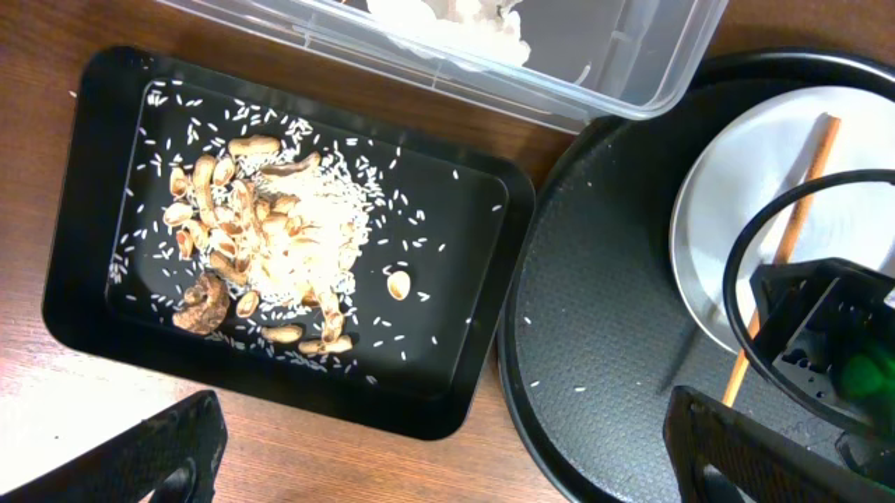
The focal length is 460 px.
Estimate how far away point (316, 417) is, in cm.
33.5
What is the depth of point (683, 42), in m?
0.209
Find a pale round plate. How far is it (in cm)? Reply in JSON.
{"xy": [753, 162], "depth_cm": 30.8}
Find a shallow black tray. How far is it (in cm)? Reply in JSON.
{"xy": [386, 391], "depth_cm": 33.1}
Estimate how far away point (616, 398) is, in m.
0.336
